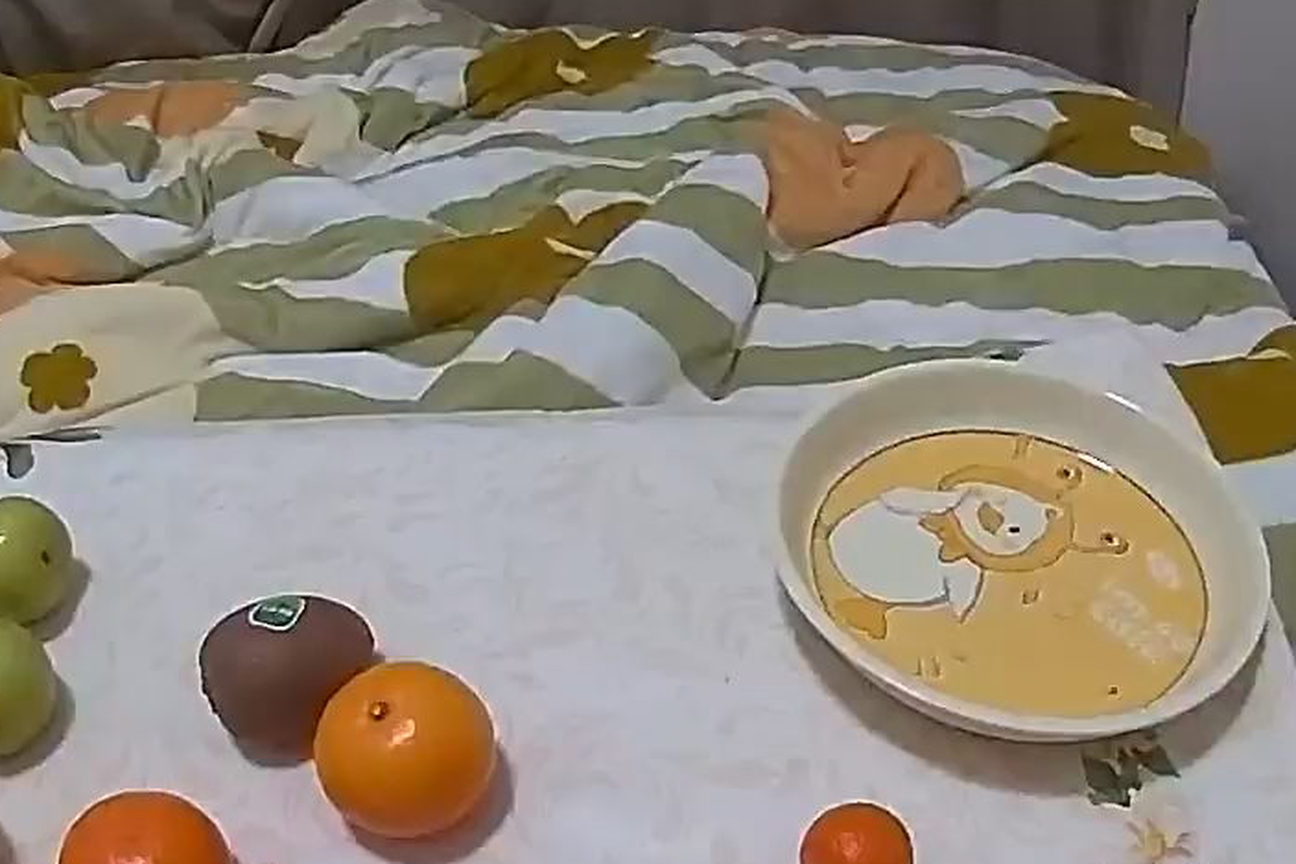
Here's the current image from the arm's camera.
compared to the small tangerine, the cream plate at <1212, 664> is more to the right in this shot.
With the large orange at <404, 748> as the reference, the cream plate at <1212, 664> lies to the right in the picture.
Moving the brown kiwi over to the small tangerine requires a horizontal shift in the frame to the right.
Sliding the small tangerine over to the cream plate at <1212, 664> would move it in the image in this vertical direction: up.
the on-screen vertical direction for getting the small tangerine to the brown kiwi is up
